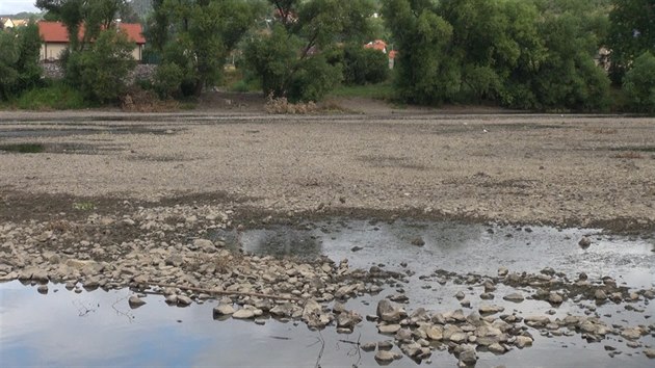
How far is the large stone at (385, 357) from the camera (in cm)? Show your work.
Edge pixels: (374, 357), (399, 357)
True span ~ 29.1 cm
Span in the image = 399 - 374 = 25 px
Focal length ~ 810 px
Distance = focal length * true span / span in the image = 810 * 29.1 / 25 = 942.8 cm
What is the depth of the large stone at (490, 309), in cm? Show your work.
Edge pixels: (478, 309), (504, 309)
True span ~ 35.0 cm
Span in the image = 504 - 478 = 26 px
Distance = focal length * true span / span in the image = 810 * 35.0 / 26 = 1090.4 cm
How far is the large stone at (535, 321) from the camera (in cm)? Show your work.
Edge pixels: (524, 321), (550, 321)
True span ~ 35.2 cm
Span in the image = 550 - 524 = 26 px
Distance = focal length * true span / span in the image = 810 * 35.2 / 26 = 1096.6 cm
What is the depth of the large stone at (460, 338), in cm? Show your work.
Edge pixels: (449, 338), (468, 338)
True span ~ 23.3 cm
Span in the image = 468 - 449 = 19 px
Distance = focal length * true span / span in the image = 810 * 23.3 / 19 = 993.3 cm
